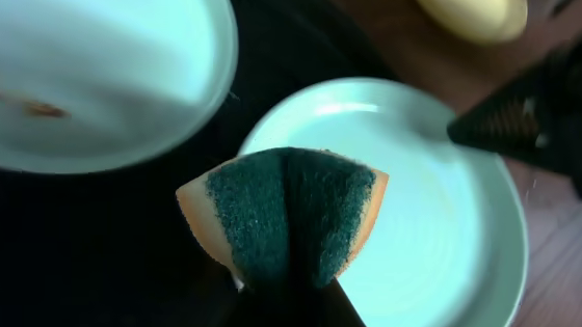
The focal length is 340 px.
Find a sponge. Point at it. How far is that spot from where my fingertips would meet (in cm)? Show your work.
Where the fingertips would meet: at (286, 280), depth ≈ 9.5 cm
Sponge: at (280, 208), depth ≈ 7.8 cm
Forward = object depth − fingertip depth = 7.8 − 9.5 = -1.7 cm
Right of the fingertips ≈ -0.1 cm
Down from the fingertips ≈ -2.3 cm
Straight-line distance = √(forward² + right² + down²) = √((-1.7)² + (-0.1)² + (-2.3)²) = 2.9 cm
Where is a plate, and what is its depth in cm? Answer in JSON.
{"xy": [431, 280], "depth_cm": 22.6}
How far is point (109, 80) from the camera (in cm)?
20.0
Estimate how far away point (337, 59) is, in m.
0.275
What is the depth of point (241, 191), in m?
0.078
